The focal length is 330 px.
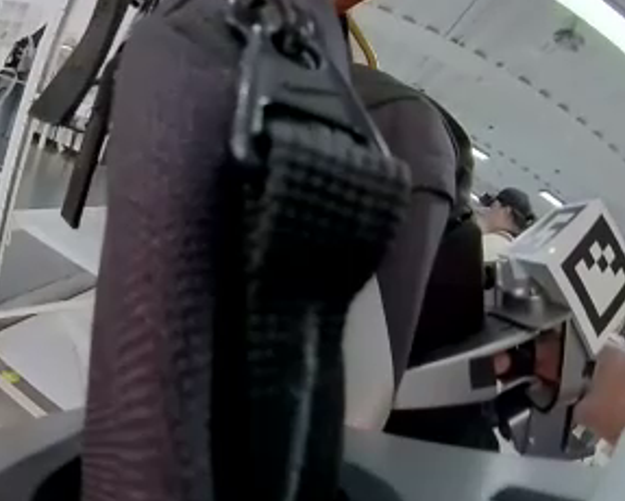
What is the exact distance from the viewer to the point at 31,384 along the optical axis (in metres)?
0.735

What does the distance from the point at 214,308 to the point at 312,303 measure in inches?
0.72

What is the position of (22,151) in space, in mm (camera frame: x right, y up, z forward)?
(-704, 262, 582)

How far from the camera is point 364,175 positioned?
6.1cm

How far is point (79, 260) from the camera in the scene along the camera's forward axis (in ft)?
2.193

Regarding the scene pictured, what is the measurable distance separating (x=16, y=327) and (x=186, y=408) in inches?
52.50

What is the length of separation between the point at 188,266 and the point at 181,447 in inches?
1.26

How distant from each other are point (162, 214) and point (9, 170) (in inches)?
35.63

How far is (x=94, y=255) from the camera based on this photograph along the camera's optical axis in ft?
2.395

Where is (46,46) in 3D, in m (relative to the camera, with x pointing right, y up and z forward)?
(-0.588, 0.512, 0.525)

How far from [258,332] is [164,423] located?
23 millimetres

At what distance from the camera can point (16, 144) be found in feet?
1.831

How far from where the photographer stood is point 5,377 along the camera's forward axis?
2.373 feet

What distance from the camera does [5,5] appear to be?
261.9 centimetres

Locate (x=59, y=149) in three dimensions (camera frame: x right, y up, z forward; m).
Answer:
(-3.192, 1.387, 3.285)

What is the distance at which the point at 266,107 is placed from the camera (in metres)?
0.058

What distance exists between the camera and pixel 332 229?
0.195ft
